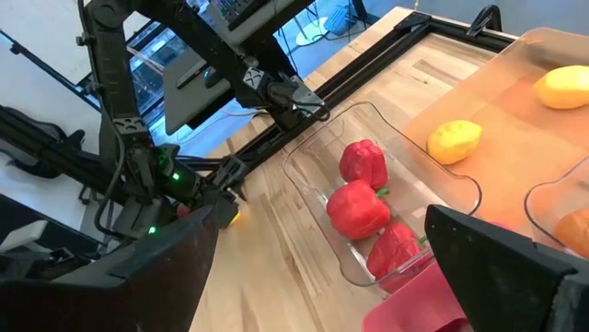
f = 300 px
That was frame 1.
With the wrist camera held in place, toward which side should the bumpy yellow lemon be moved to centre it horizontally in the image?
left
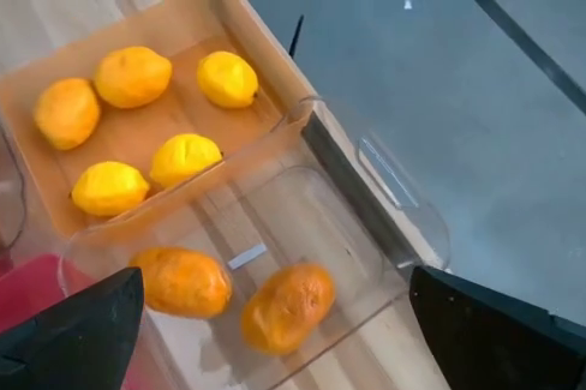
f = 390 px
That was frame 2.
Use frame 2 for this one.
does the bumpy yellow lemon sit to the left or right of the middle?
left
